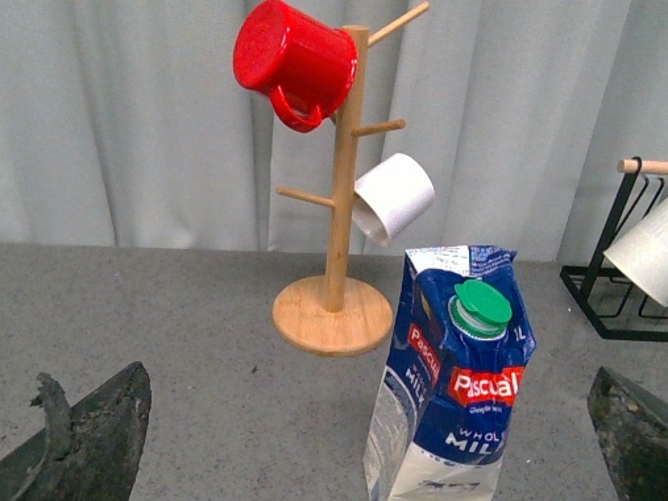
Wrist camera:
Comparing the wooden mug tree and the red mug, the smaller distance from the camera belongs to the red mug.
Side to side, the width of the red mug is about 0.09m.
